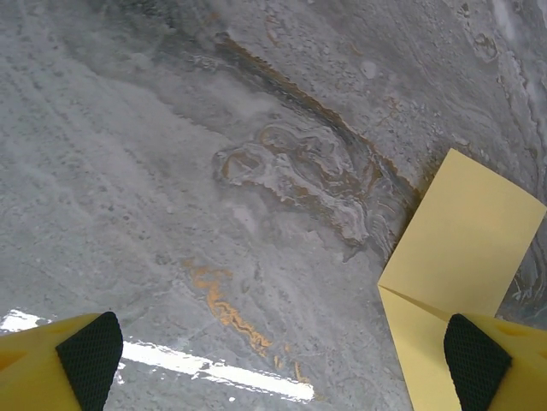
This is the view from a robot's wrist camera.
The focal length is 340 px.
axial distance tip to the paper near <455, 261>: 121 mm
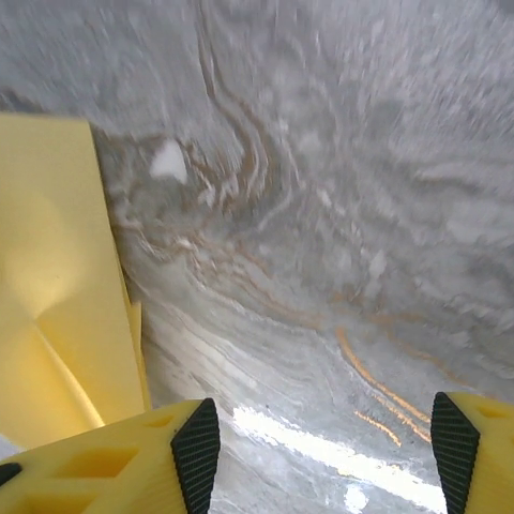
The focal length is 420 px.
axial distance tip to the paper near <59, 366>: 95 mm
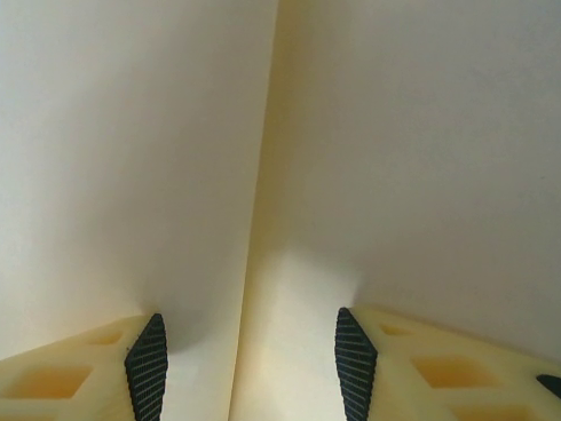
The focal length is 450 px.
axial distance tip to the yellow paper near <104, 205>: 12 mm
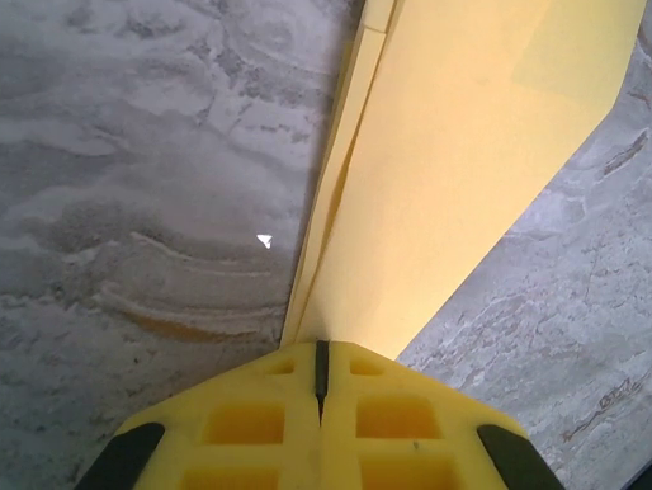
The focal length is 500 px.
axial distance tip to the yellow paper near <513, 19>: 34 mm
